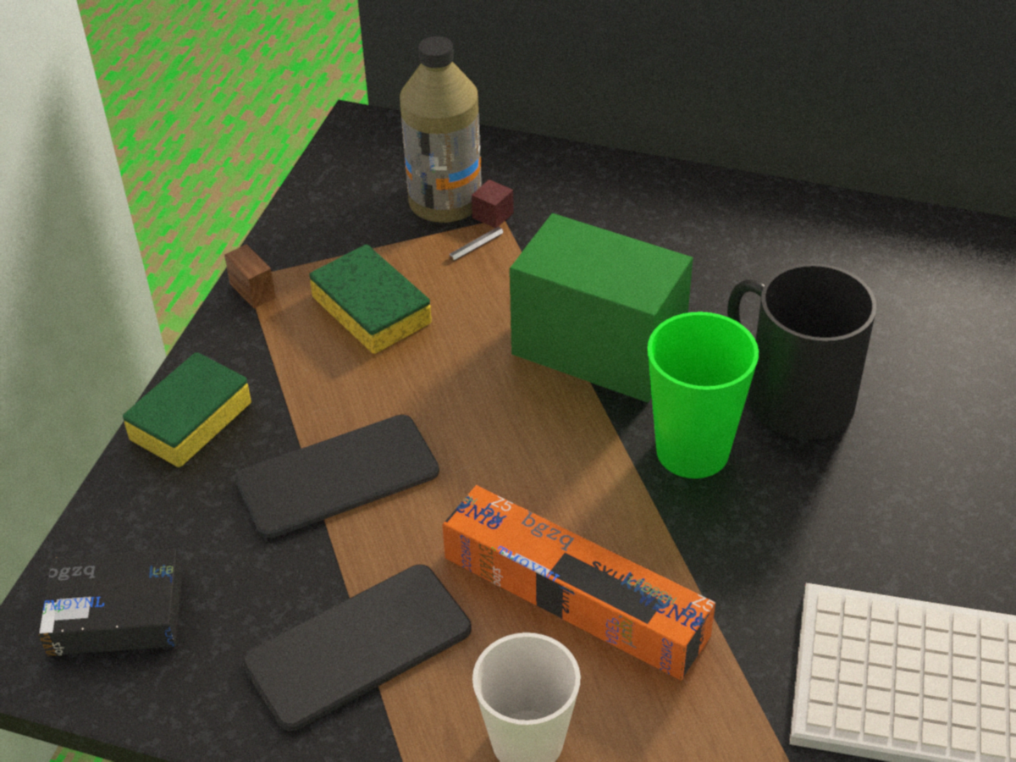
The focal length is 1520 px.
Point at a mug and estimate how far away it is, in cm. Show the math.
Pixel: (804, 367)
Edges: (791, 267), (832, 433)
Apparent size = sqrt((832 - 791)^2 + (433 - 267)^2) = 171 px
Actual size: about 13.8 cm
Distance from the camera = focal length * actual size / apparent size = 1520 * 13.8 / 171 = 122.7 cm
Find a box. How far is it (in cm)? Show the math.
Pixel: (594, 302)
Edges: (509, 273), (658, 325)
Apparent size = sqrt((658 - 509)^2 + (325 - 273)^2) = 158 px
Actual size: about 13.0 cm
Distance from the camera = focal length * actual size / apparent size = 1520 * 13.0 / 158 = 125.1 cm
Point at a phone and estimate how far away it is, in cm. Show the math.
Pixel: (336, 475)
Edges: (246, 507), (425, 442)
Apparent size = sqrt((425 - 246)^2 + (507 - 442)^2) = 190 px
Actual size: about 15.0 cm
Distance from the camera = focal length * actual size / apparent size = 1520 * 15.0 / 190 = 120.0 cm
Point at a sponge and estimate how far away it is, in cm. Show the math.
Pixel: (370, 298)
Edges: (343, 326), (396, 270)
Apparent size = sqrt((396 - 343)^2 + (326 - 270)^2) = 77 px
Actual size: about 6.9 cm
Distance from the camera = focal length * actual size / apparent size = 1520 * 6.9 / 77 = 136.2 cm
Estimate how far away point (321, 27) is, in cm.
303.8
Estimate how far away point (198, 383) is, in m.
1.244
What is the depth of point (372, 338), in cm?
128.9
